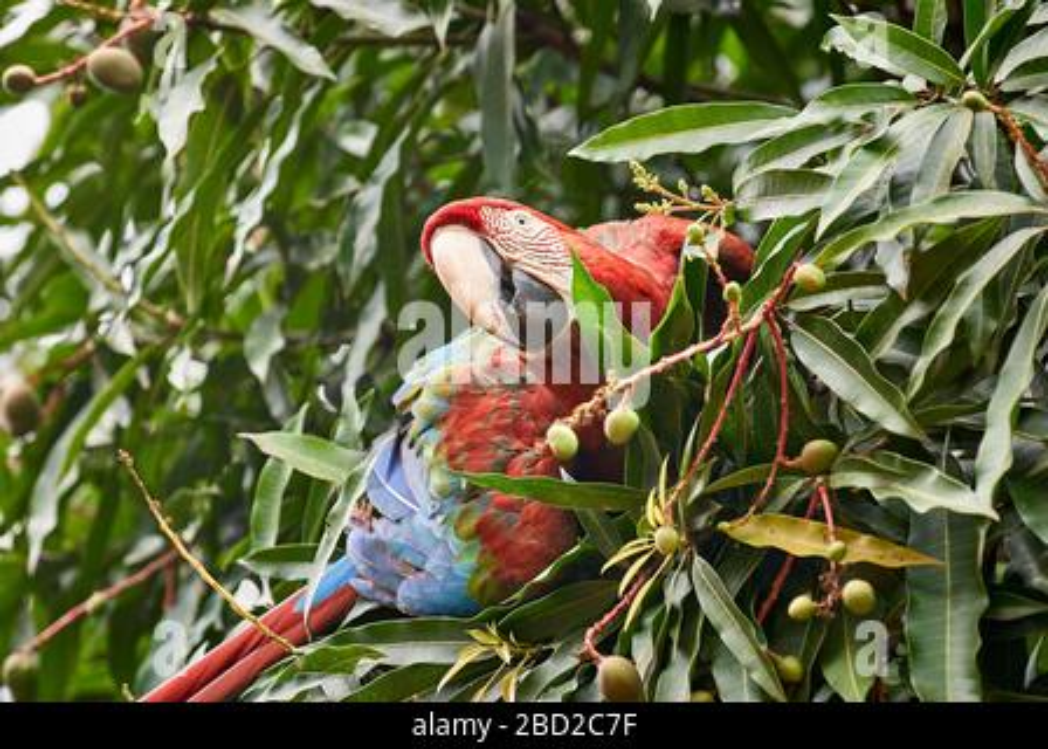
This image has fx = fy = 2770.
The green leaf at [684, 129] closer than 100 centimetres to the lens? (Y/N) N
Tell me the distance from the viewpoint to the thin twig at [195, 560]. About 190.9 centimetres.
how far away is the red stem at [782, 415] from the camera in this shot I'd estimate 174.5 centimetres.
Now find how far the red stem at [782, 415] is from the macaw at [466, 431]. Approximately 29.7 centimetres.
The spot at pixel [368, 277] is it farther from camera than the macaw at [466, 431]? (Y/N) Y
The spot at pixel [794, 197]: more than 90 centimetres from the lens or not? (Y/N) Y
